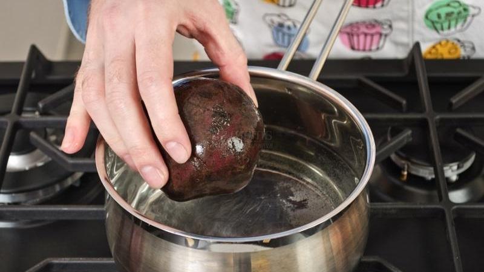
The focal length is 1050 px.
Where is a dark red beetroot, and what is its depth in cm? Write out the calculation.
Location: (215, 139)
Edges: (205, 195), (224, 81)
Apparent size = sqrt((224 - 205)^2 + (195 - 81)^2) = 116 px
Actual size ≈ 6.8 cm
Distance from the camera = focal length * actual size / apparent size = 1050 * 6.8 / 116 = 61.6 cm
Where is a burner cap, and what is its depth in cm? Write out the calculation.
Location: (423, 155)
Edges: (390, 155), (474, 161)
Apparent size = sqrt((474 - 390)^2 + (161 - 155)^2) = 84 px
Actual size ≈ 6.1 cm
Distance from the camera = focal length * actual size / apparent size = 1050 * 6.1 / 84 = 76.2 cm
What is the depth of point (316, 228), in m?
0.584
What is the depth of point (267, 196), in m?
0.716
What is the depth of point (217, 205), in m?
0.696
